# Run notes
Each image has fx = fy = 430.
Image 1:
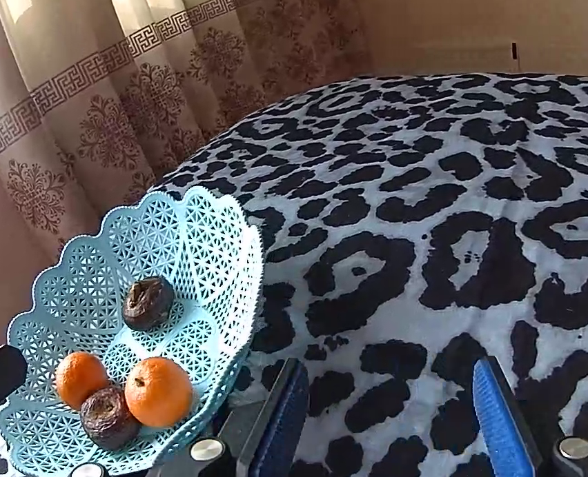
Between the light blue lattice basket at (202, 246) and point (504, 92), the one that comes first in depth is the light blue lattice basket at (202, 246).
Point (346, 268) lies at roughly 10.4 inches from the camera.
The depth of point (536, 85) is 14.0 inches.
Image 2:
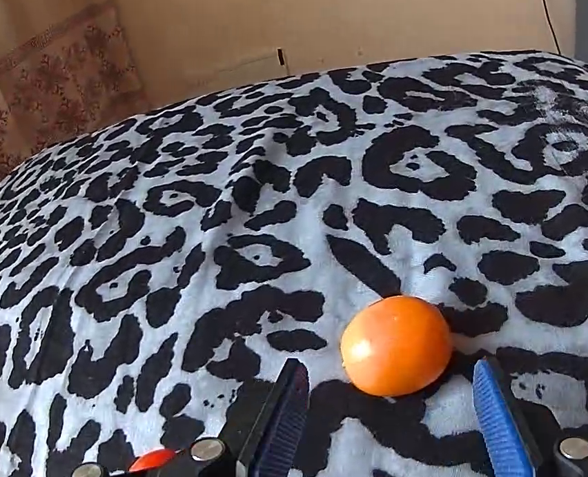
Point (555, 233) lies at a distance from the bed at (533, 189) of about 1.4 inches.
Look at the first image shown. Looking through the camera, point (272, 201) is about 13.8 inches away.
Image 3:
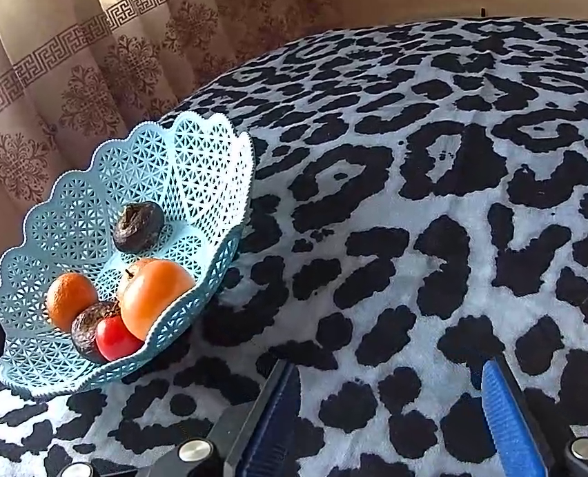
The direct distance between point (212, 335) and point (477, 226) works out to 6.0 inches.
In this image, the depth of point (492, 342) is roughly 6.3 inches.
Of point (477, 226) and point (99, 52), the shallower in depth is point (477, 226).
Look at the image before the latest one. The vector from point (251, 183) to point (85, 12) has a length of 57.2 inches.
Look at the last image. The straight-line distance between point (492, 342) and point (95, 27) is 31.9 inches.
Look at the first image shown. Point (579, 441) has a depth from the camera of 2.5 inches.
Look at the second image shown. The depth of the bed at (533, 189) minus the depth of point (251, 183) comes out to -2.7 inches.
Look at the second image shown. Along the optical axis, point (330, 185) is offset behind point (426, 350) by 4.5 inches.
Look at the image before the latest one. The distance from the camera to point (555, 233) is 7.0 inches.
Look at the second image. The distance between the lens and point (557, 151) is 8.7 inches.
